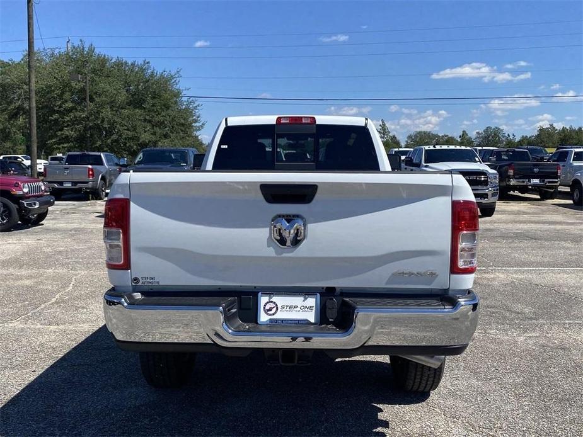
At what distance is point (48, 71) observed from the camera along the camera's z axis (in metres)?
37.7

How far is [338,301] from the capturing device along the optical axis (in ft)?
10.5

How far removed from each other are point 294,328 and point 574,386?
2.41 m

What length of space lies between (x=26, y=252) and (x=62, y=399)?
6.62 meters

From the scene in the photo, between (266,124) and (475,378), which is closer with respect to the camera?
(475,378)

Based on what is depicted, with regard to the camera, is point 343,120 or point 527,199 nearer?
point 343,120

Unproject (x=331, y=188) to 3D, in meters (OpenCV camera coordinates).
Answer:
(0.22, -0.16, 3.15)

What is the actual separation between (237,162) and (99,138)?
35.7 metres

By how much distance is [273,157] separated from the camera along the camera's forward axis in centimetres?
547

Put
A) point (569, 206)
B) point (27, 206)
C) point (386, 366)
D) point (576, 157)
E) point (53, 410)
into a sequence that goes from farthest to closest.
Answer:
point (576, 157)
point (569, 206)
point (27, 206)
point (386, 366)
point (53, 410)

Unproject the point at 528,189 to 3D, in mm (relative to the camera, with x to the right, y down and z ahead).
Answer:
(8432, -1043, 20344)

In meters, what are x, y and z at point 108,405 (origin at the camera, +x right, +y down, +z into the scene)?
(-1.23, 1.26, 3.85)

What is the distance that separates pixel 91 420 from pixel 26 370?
1187 mm

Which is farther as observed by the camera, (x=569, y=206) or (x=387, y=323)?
(x=569, y=206)

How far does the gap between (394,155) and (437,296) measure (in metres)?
3.34

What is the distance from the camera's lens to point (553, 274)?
27.5 ft

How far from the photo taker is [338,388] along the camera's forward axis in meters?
4.20

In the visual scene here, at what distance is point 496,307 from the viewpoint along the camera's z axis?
21.3 ft

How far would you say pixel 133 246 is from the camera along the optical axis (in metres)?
3.21

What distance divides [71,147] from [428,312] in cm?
3846

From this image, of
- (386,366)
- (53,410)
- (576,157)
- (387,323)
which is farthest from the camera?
(576,157)

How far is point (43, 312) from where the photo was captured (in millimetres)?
6191

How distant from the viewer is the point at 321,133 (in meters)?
5.45
